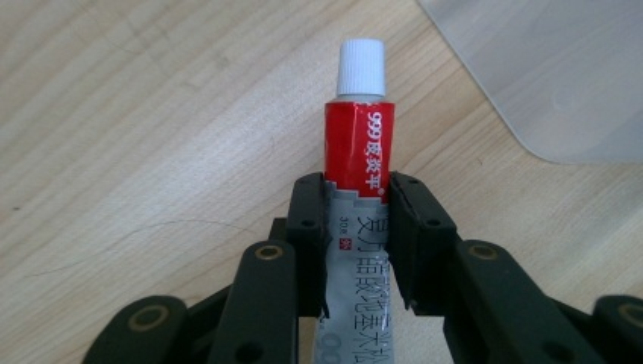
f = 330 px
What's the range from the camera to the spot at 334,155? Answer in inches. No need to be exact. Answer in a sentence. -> Seen from the camera, the spot at 334,155 lies at a depth of 4 in.
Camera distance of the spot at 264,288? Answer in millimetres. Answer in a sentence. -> Relative to the camera, the spot at 264,288 sits at a depth of 61 mm.
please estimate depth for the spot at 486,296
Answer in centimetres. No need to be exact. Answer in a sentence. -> Seen from the camera, the spot at 486,296 lies at a depth of 6 cm.
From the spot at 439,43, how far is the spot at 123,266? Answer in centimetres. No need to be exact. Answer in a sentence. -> The Euclidean distance from the spot at 439,43 to the spot at 123,266 measures 16 cm.
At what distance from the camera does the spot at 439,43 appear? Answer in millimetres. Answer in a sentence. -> The depth of the spot at 439,43 is 141 mm.
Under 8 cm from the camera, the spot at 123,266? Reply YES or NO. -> NO
